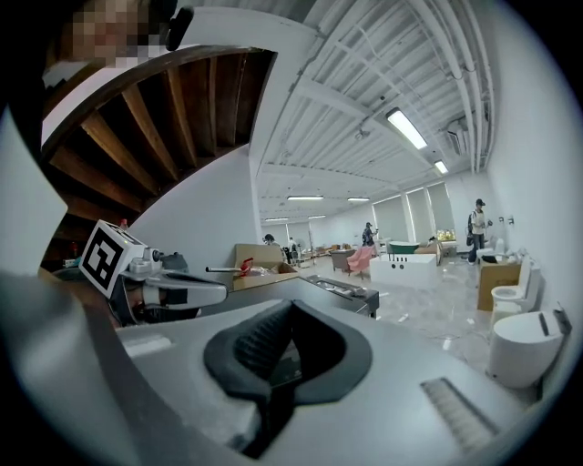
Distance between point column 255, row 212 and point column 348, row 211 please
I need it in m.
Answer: distance from point column 255, row 212 to point column 348, row 211 is roughly 4.916 m
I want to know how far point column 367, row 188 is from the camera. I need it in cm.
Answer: Point column 367, row 188 has a depth from the camera of 456.7 cm.
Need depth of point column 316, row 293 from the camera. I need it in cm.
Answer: The camera sees point column 316, row 293 at a depth of 56.2 cm.
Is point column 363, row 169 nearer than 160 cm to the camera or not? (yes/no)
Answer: No
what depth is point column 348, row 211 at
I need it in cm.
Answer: Measured from the camera, point column 348, row 211 is 573.0 cm away.
